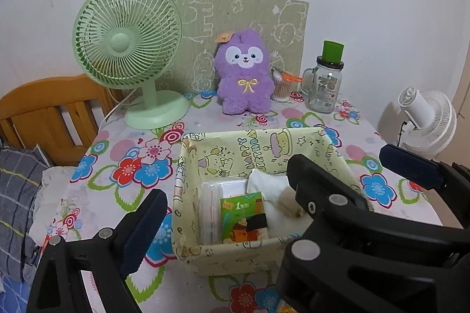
(1) The spot occupied by the cartoon-print fabric box @ x=231, y=154 is where the purple plush @ x=241, y=61 needs to end up; what move in the camera's left/right, up/down and forward/back directions gets it there?
Solution: 1.4 cm left, 20.1 cm down, 18.5 cm back
(2) From what you can see, is the purple plush narrow enough to fit between fingers opened to 20 cm?
Solution: Yes
